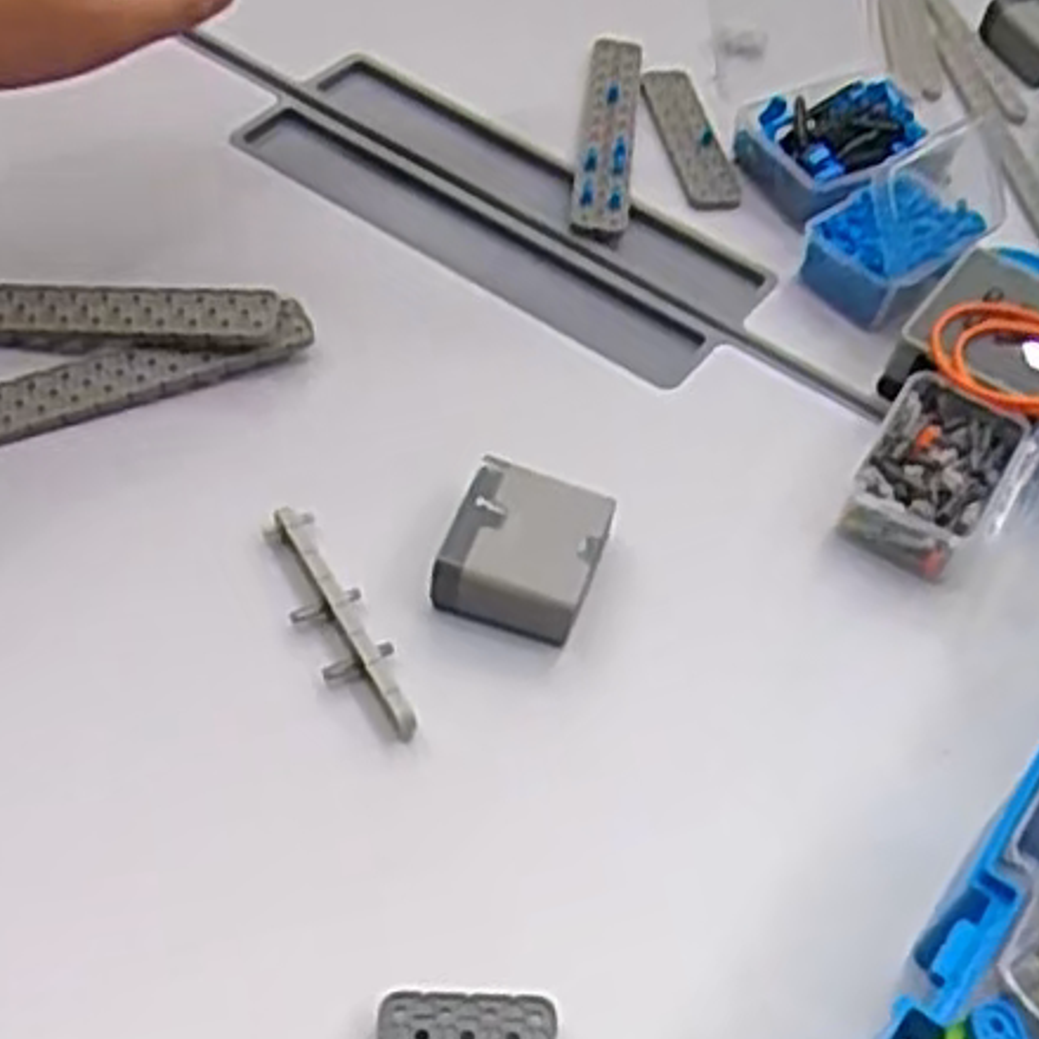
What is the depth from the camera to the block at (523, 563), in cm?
49.1
